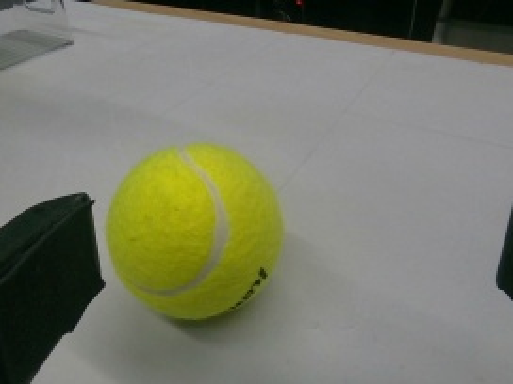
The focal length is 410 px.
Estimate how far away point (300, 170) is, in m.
0.25
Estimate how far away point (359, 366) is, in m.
0.15
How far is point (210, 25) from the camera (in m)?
0.48
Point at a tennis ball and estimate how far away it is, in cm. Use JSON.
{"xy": [193, 221], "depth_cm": 12.9}
